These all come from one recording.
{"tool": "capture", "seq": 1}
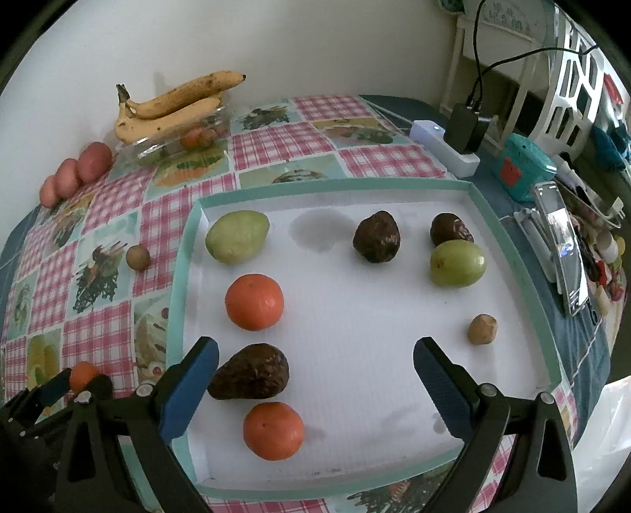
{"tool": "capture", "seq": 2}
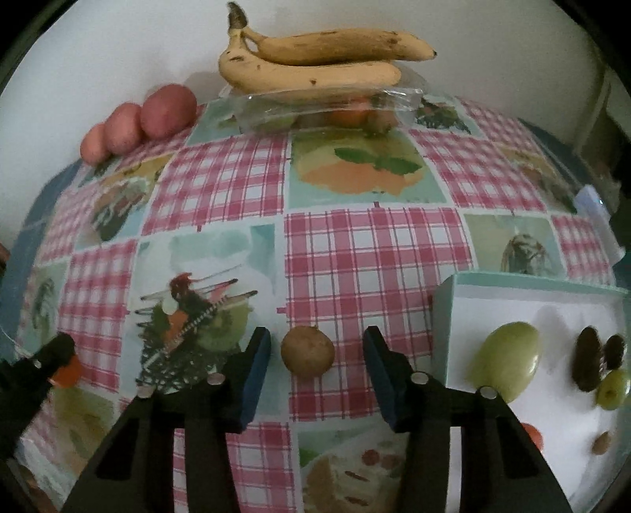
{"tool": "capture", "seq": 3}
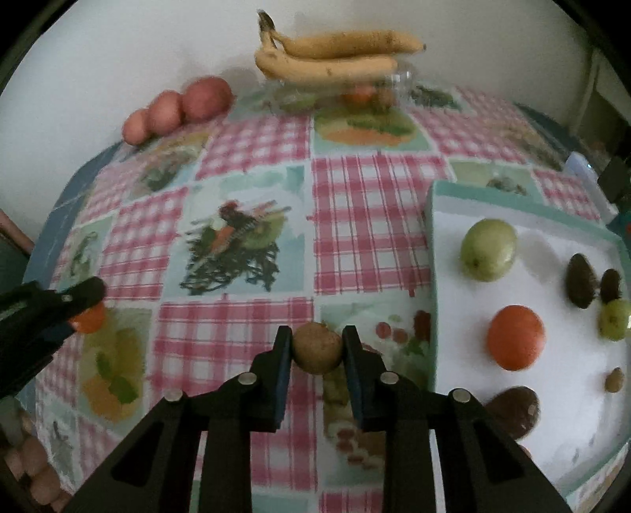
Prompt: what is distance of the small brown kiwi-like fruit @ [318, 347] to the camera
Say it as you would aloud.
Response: Eleven centimetres

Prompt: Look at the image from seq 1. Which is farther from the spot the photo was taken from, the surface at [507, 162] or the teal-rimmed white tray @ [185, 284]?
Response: The surface at [507, 162]

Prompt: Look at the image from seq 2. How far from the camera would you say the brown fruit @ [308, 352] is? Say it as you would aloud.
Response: Eleven centimetres

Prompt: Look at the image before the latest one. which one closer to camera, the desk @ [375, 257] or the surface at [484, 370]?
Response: The surface at [484, 370]

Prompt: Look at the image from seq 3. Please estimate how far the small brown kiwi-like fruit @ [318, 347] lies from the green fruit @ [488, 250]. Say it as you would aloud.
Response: Eleven centimetres

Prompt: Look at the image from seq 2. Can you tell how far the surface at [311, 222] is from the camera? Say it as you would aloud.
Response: Fifteen centimetres

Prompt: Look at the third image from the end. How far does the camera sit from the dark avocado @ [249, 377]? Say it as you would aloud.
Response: Twelve centimetres

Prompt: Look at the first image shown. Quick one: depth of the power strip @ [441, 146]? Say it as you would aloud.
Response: Twenty-eight centimetres

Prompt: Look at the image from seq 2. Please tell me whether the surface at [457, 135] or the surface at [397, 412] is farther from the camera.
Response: The surface at [457, 135]

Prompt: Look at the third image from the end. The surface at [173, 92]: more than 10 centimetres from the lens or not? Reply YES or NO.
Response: YES

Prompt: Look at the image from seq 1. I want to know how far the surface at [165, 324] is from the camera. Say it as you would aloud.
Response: Seventeen centimetres

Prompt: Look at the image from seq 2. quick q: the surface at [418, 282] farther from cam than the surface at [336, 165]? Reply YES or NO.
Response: NO

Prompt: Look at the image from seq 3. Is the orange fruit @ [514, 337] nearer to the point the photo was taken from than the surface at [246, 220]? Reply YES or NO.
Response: YES

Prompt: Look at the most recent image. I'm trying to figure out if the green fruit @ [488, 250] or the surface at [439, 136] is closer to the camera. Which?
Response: The green fruit @ [488, 250]

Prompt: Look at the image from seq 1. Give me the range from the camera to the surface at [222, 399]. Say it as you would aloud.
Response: Thirteen centimetres

